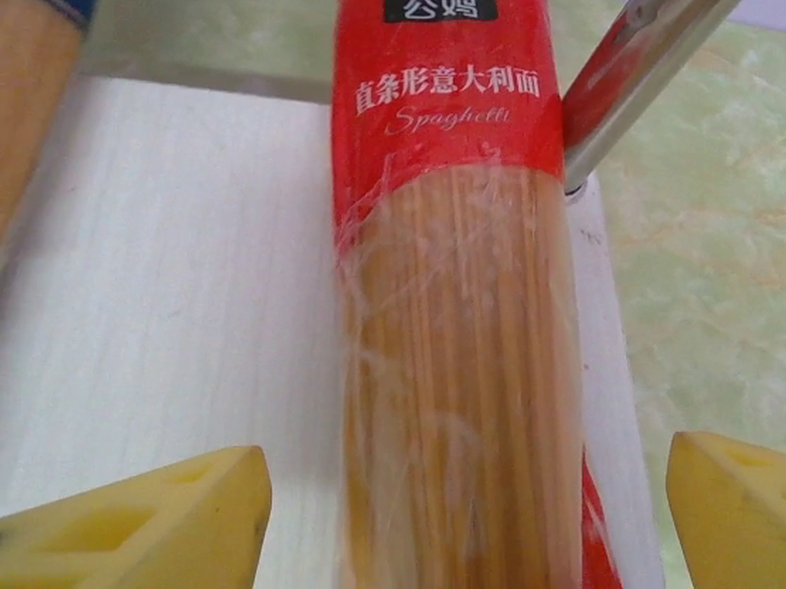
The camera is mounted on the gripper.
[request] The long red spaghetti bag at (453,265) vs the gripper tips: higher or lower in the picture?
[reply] The long red spaghetti bag at (453,265) is higher in the picture.
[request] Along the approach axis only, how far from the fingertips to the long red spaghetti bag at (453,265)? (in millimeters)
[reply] Around 60 millimeters forward.
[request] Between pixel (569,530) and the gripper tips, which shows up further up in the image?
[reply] In the image, the gripper tips appear further up.
